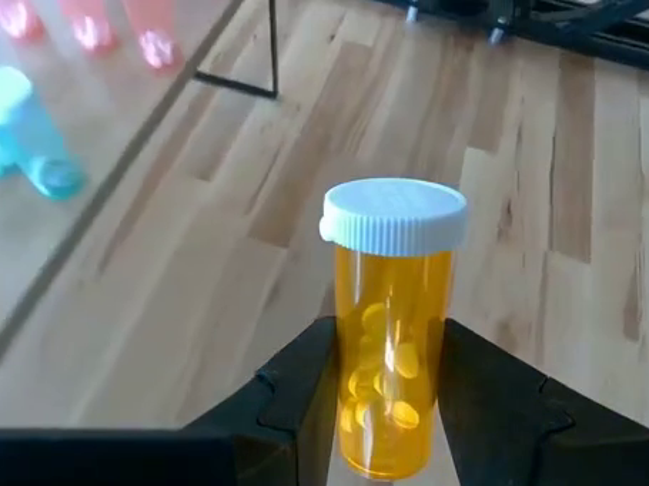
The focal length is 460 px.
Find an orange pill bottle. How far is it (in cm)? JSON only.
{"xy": [394, 218], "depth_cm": 7.8}
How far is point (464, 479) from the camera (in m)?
0.086
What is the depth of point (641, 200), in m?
0.461
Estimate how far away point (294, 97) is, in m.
0.491
